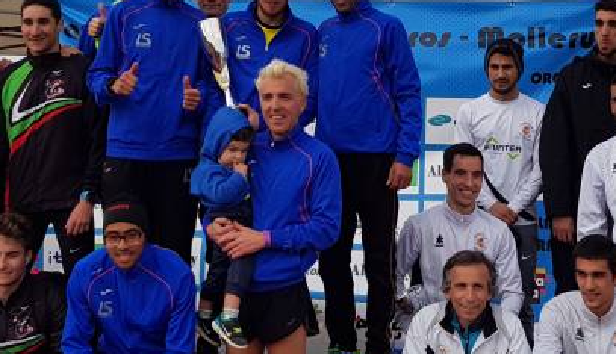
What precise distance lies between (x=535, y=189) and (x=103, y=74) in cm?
246

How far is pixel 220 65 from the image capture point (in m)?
4.60

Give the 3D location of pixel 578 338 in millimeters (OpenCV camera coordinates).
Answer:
(1167, 696, 4209)

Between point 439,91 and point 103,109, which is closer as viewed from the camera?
point 103,109

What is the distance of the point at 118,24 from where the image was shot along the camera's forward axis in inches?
186

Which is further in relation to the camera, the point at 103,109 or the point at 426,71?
the point at 426,71

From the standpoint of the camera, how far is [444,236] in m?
4.88

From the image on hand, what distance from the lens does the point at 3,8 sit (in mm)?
8198

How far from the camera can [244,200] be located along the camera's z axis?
411cm

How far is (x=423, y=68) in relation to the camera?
7457mm

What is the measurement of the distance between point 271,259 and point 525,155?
2.15m

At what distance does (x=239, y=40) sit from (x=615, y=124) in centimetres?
190

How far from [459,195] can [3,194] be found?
2.32 metres

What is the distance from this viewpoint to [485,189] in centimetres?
554

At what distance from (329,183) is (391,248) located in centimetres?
78

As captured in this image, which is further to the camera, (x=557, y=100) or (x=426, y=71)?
(x=426, y=71)

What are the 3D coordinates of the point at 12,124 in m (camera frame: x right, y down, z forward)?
(-1.46, -0.26, 4.80)

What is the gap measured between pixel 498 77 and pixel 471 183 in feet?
3.56

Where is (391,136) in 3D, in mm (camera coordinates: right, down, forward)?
(406, -194, 4811)

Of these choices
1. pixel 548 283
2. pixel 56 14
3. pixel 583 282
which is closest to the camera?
pixel 583 282

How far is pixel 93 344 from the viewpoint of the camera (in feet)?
14.0

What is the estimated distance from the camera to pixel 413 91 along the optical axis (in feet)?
15.8

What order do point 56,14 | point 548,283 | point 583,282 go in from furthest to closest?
point 548,283 > point 56,14 > point 583,282
